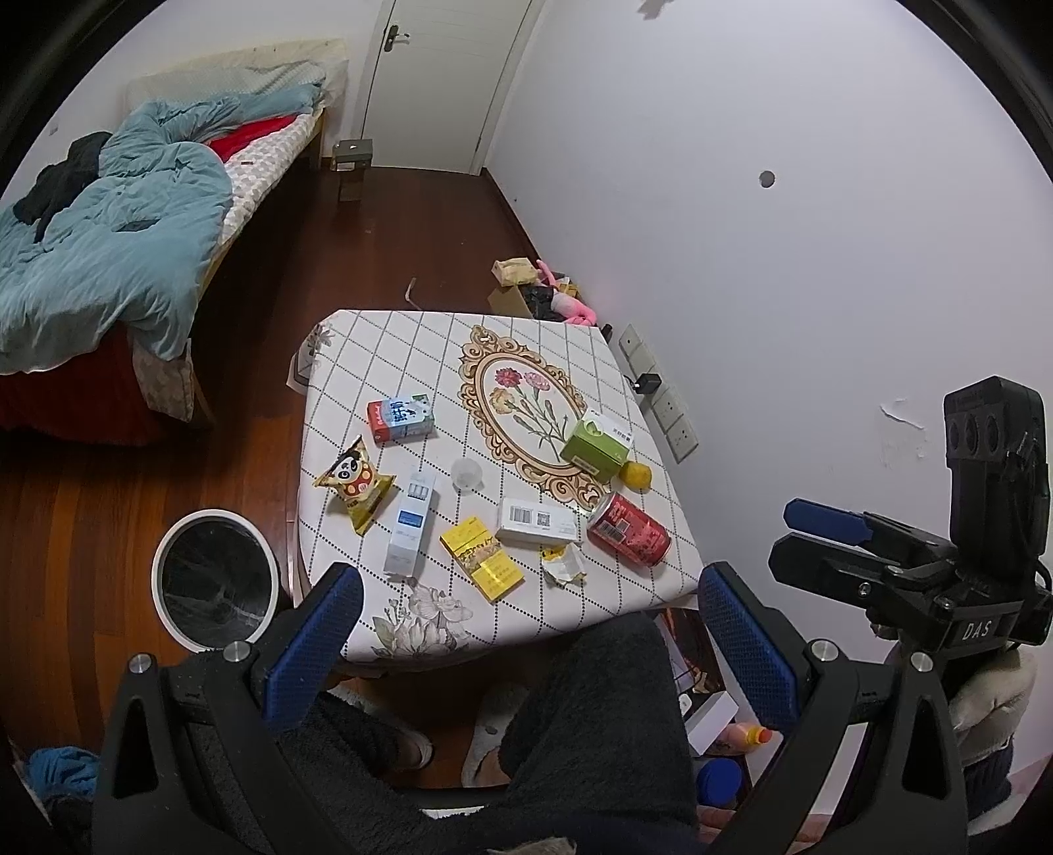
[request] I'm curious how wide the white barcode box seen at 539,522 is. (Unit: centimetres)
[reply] 5.2 centimetres
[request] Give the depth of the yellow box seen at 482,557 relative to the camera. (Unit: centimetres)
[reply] 46.9 centimetres
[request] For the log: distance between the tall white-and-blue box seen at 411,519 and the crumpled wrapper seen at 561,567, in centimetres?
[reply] 19.7 centimetres
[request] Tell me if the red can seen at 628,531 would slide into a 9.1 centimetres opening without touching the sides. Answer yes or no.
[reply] yes
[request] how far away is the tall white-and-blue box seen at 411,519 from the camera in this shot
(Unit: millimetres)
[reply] 444 millimetres
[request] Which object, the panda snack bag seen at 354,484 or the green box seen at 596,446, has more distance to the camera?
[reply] the green box
